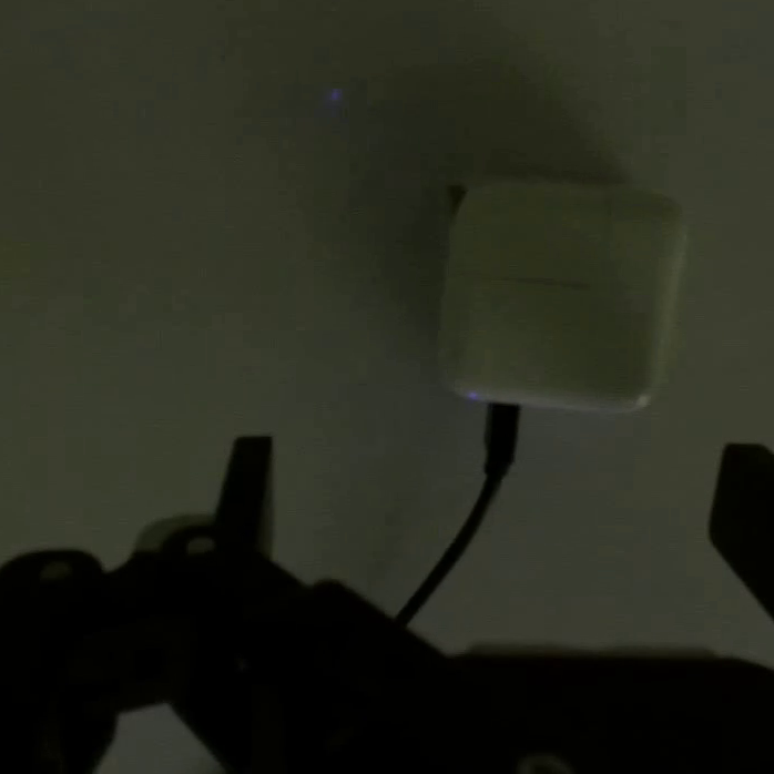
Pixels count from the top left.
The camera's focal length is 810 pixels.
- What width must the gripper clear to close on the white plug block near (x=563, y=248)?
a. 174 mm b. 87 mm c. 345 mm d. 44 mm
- d
